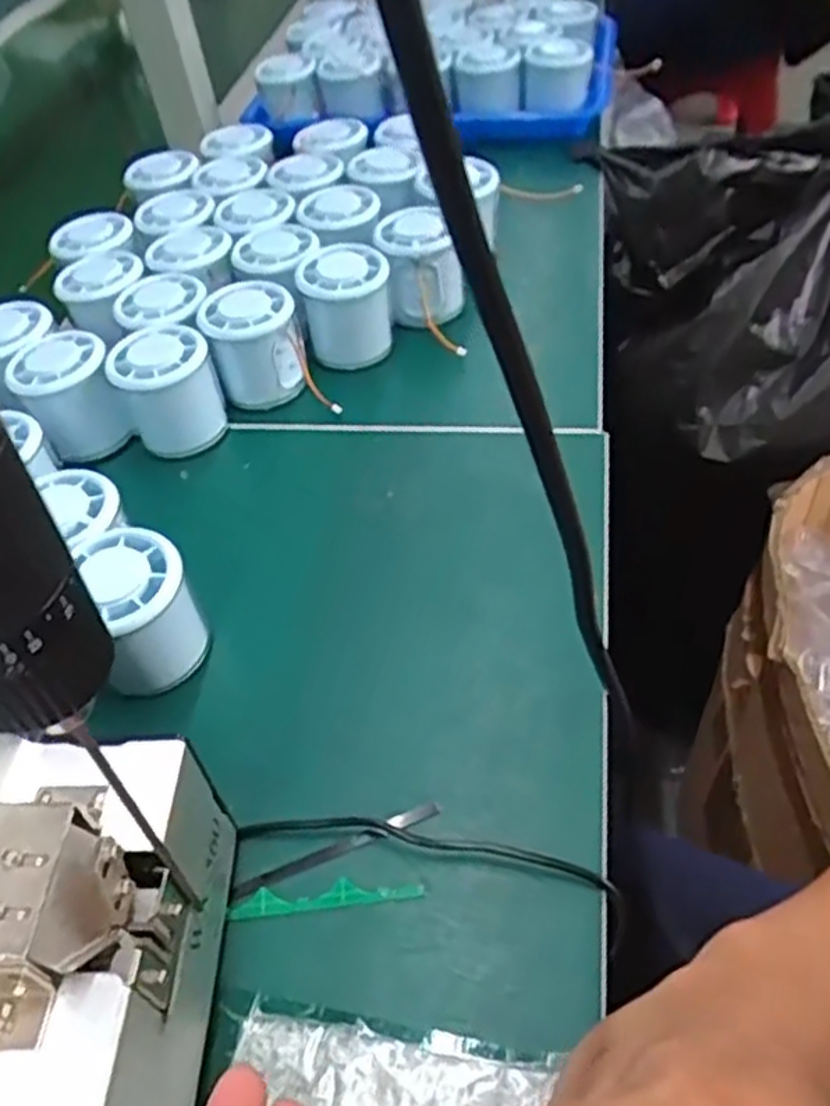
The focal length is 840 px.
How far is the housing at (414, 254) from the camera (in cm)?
54.7
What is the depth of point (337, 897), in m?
0.315
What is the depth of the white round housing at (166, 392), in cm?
49.2
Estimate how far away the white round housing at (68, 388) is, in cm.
49.3
